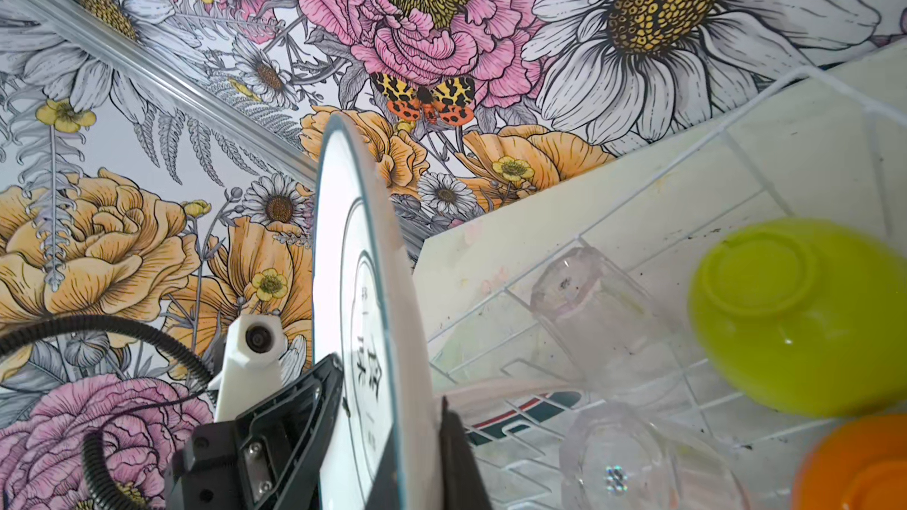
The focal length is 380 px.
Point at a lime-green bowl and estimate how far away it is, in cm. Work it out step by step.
Pixel: (819, 319)
Opposite edges: (786, 411), (849, 229)
Size in the image = sqrt((849 - 786)^2 + (411 - 229)^2) = 193 px
Physical size: about 9.7 cm
Depth = focal length * physical size / size in the image = 380 * 9.7 / 193 = 19.1 cm
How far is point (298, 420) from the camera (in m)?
0.21
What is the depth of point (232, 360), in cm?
25.7
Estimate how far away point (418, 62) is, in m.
0.49
